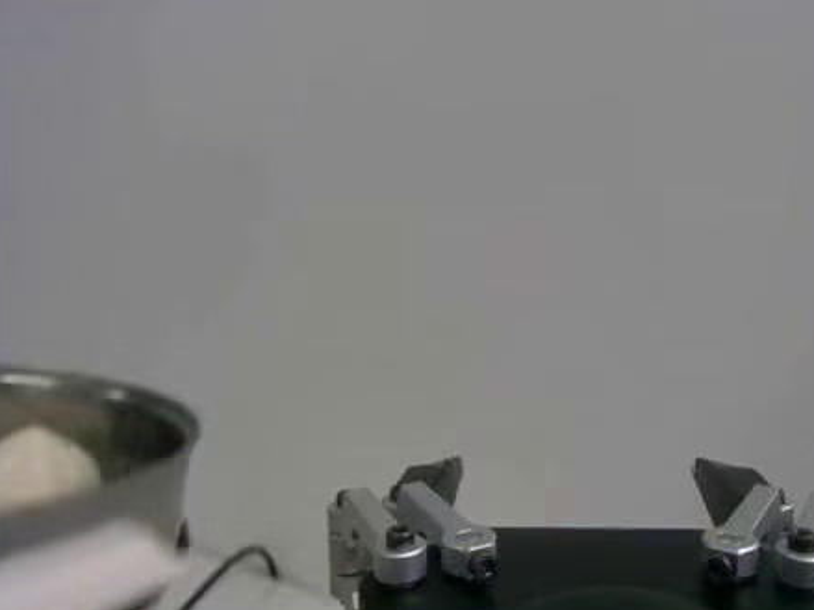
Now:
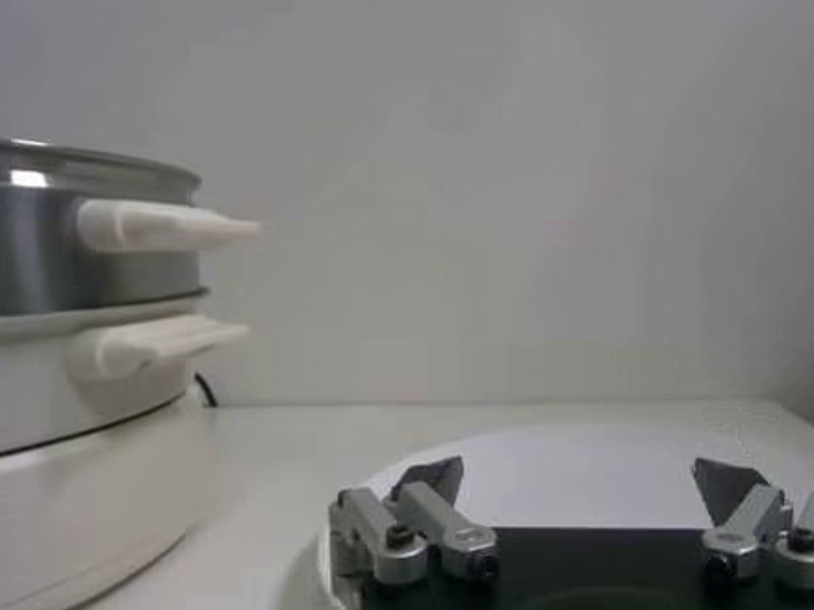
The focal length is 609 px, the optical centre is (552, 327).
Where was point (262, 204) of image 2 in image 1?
[365, 381]
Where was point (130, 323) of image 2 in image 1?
out of view
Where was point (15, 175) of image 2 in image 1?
out of view
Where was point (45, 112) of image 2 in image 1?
[205, 253]
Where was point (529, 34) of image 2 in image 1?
[694, 243]
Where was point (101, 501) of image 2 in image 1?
out of view
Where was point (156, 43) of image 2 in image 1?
[304, 202]
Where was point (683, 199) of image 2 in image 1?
out of view
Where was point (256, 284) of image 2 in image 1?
[340, 466]
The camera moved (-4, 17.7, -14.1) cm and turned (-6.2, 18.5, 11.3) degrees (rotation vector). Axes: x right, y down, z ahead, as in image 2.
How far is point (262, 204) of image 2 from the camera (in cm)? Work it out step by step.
Match in image 1: (365, 381)
Lens distortion: small
With the camera's turn undone = (365, 381) rotated by (6.2, -18.5, -11.3) degrees = (131, 381)
Parallax in y = 381 − 204 = 177 px
Pixels from centre = 381 − 327 = 54 px
Depth = (focal length × move down − pixels from centre × move ahead) ÷ parallax = (609 × 17.7 − 54 × (-14.1)) ÷ 177 = (10779.3 − (-761.4)) ÷ 177 = 11540.7 ÷ 177 = 65.2 cm
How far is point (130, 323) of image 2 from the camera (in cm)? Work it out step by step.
Match in image 1: out of view, so can't triangulate
Depth ≈ 29.8 cm
